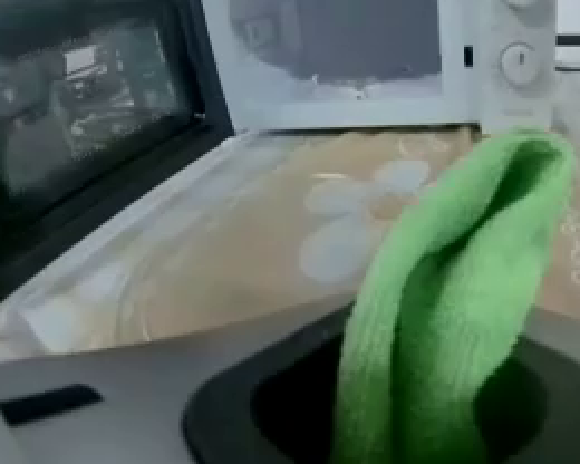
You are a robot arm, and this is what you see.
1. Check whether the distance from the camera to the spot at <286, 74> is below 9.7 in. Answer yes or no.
no
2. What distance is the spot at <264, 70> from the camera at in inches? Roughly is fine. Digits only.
21
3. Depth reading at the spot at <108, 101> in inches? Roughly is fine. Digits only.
14
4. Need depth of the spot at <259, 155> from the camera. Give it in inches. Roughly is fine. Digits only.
17
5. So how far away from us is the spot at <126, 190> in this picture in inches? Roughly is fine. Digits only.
14
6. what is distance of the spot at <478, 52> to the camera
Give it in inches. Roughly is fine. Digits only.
10
